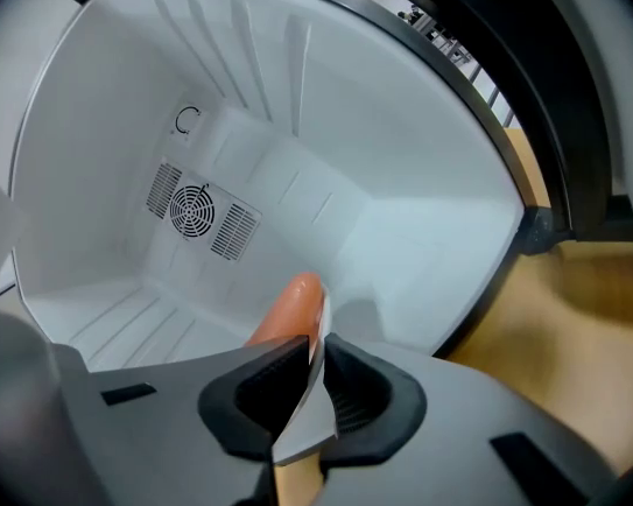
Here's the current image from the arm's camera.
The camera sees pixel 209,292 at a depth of 11.4 in.
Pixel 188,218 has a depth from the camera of 9.6 in.
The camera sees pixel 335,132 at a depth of 5.9 in.
